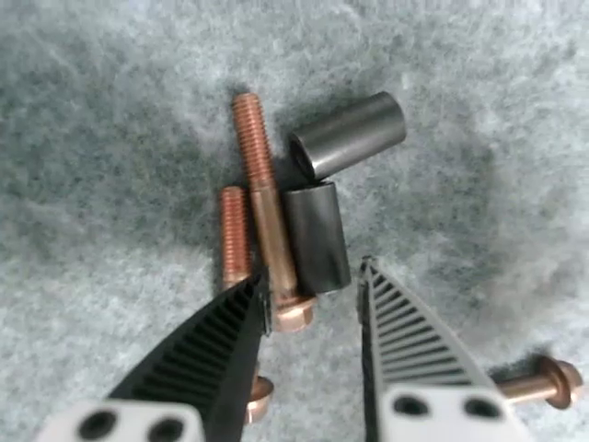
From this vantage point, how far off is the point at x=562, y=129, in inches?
6.2 in

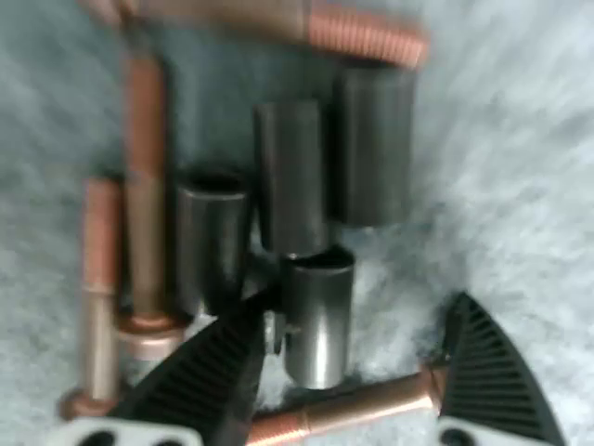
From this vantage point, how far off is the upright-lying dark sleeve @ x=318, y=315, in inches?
4.1 in

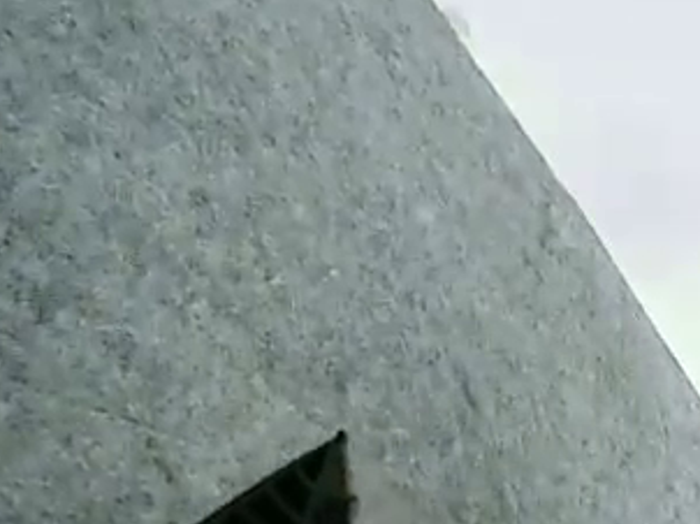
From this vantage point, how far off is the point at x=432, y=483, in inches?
12.7 in

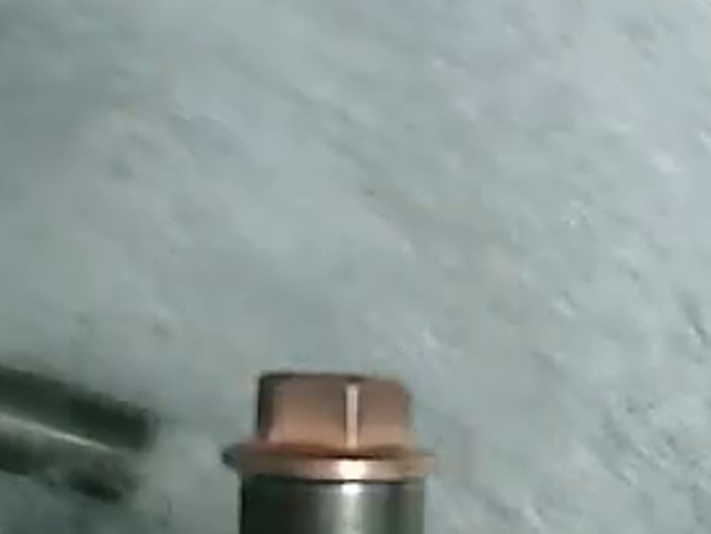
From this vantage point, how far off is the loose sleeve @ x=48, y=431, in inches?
7.9 in

